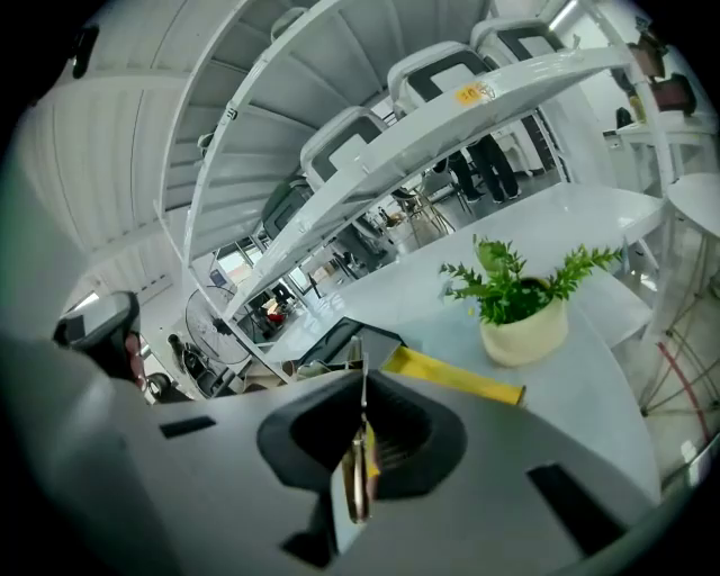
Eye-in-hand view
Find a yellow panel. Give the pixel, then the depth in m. (451,376), 0.22 meters
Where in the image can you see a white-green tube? White-green tube not visible.
